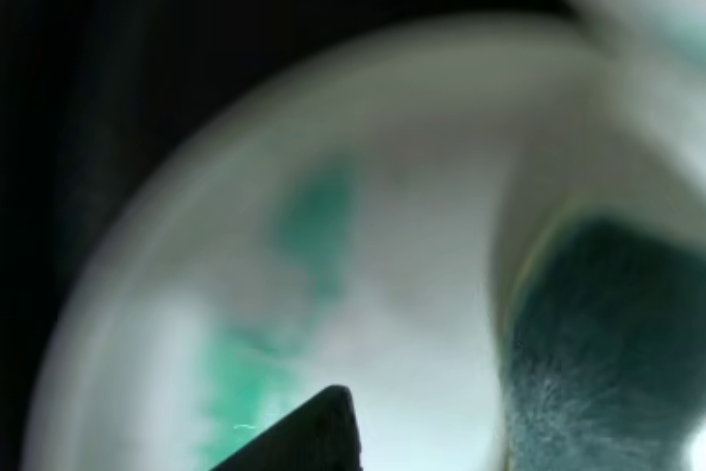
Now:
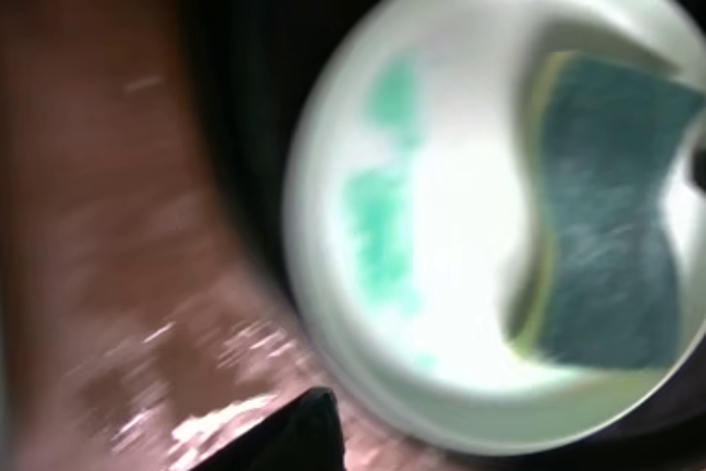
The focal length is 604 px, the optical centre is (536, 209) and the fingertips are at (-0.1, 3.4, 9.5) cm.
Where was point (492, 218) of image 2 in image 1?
[442, 433]
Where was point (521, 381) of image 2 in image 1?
out of view
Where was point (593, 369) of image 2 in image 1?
out of view
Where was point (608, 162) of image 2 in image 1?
[617, 390]
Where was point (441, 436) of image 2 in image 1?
out of view
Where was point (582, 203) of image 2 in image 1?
[568, 444]
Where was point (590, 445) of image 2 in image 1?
out of view
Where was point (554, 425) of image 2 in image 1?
out of view
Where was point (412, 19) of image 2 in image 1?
[363, 110]
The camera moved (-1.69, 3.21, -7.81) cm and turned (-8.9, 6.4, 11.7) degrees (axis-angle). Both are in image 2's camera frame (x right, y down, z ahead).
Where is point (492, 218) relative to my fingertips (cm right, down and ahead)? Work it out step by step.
In image 1: (442, 433)
Lens distortion: small
Corrected for the turn = (442, 433) rotated by (8.9, -6.4, -11.7) degrees = (415, 356)
Parallax in y = 356 - 218 = 138 px
Pixels from centre = 356 - 209 = 147 px
Depth = (focal length · move down - pixels from centre · move ahead) / parallax = (604 · 3.21 - 147 · (-7.81)) / 138 = (1938.84 - (-1148.07)) / 138 = 3086.91 / 138 = 22.4 cm
Right of the camera = (x - centre x) · depth / focal length = (492 - 536) · 22.4 / 604 = -1.6 cm
Down from the camera = (y - centre y) · depth / focal length = (218 - 209) · 22.4 / 604 = 0.3 cm
Offset = (right, down, depth) - fingertips = (-1.6, 0.3, 22.4) - (-0.1, 3.4, 9.5) = (-1.5, -3.1, 12.9) cm
Between the fingers? no
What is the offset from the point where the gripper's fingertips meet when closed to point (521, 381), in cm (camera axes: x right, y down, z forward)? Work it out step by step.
In image 1: out of view, so can't triangulate
Estimated depth ≈ 23.9 cm
Right of the camera = (x - centre x) · depth / focal length = (521 - 536) · 23.9 / 604 = -0.6 cm
Down from the camera = (y - centre y) · depth / focal length = (381 - 209) · 23.9 / 604 = 6.8 cm
Offset = (right, down, depth) - fingertips = (-0.6, 6.8, 23.9) - (-0.1, 3.4, 9.5) = (-0.5, 3.4, 14.4) cm
Between the fingers? no
